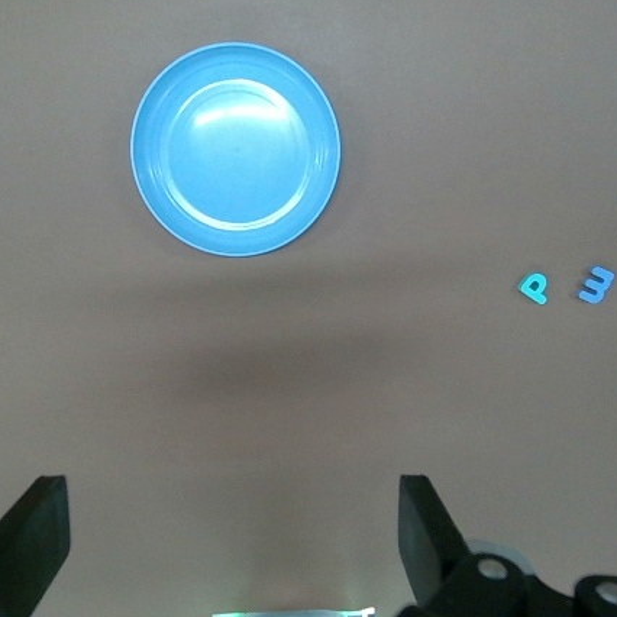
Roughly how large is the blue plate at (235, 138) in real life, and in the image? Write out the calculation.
Real size ≈ 19.6 cm
Opposite edges: (236, 44), (236, 255)
Size in pixels = 255 − 44 = 211 px
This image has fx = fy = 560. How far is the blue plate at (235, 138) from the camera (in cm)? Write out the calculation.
Depth = focal length × real size ÷ size in pixels = 560 × 19.6 ÷ 211 = 52.0 cm
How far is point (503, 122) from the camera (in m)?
0.540
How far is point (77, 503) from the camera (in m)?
0.631
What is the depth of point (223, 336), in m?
0.588
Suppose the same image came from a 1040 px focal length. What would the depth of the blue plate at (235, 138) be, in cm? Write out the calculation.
Depth = focal length × real size ÷ size in pixels = 1040 × 19.6 ÷ 211 = 96.6 cm
